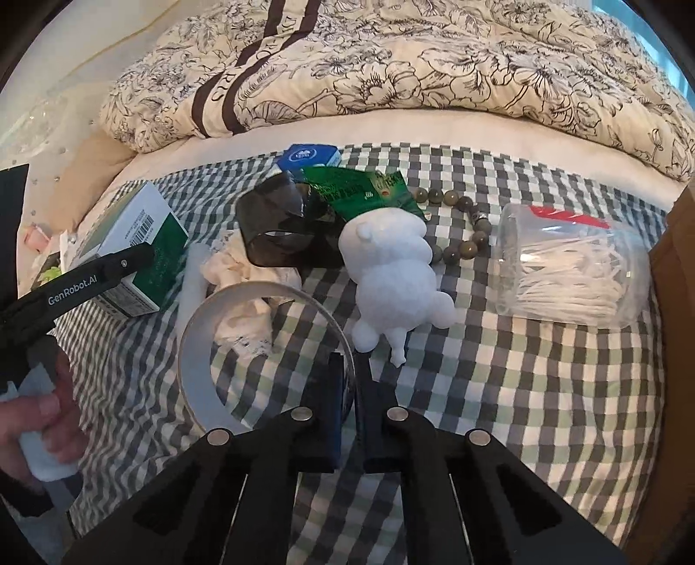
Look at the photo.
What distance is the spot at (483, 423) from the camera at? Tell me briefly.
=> The spot at (483, 423) sits about 4 inches away.
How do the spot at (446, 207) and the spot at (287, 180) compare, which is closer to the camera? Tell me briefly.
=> It looks like the spot at (287, 180) is nearer.
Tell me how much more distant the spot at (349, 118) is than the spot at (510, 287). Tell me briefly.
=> It's 7 inches deeper.
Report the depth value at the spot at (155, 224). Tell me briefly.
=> The spot at (155, 224) sits about 7 inches away.
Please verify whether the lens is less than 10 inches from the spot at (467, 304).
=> Yes.
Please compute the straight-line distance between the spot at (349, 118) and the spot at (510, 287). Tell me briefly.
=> It's about 11 inches.
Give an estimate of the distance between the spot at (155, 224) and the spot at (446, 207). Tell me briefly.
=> 9 inches or so.
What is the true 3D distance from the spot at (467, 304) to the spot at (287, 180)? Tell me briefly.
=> Roughly 5 inches in a straight line.
